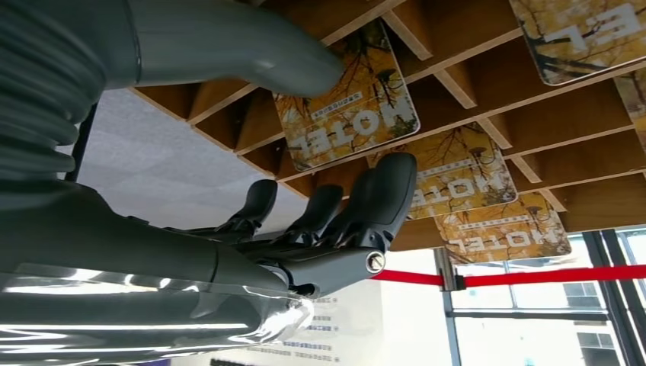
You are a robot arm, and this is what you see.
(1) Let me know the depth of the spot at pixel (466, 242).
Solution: 167 millimetres.
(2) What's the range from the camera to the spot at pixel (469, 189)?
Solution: 130 millimetres.
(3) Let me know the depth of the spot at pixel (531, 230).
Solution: 151 millimetres.
